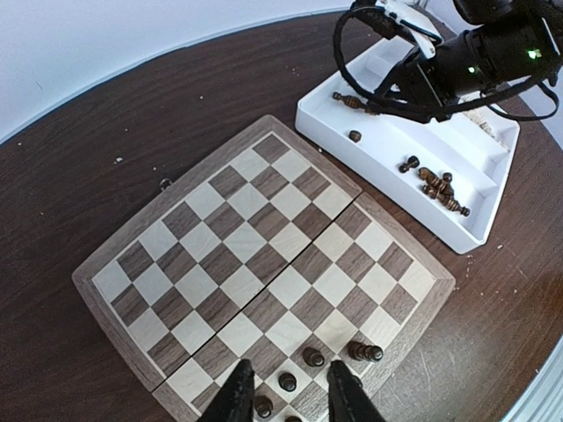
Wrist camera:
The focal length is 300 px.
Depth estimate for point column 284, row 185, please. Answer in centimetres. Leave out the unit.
30
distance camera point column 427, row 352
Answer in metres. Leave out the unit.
0.27
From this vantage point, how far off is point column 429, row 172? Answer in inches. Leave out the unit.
13
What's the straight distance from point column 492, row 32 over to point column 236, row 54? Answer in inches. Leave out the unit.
14
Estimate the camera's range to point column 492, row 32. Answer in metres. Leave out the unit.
0.17
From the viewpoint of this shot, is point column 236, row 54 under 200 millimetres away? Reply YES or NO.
NO
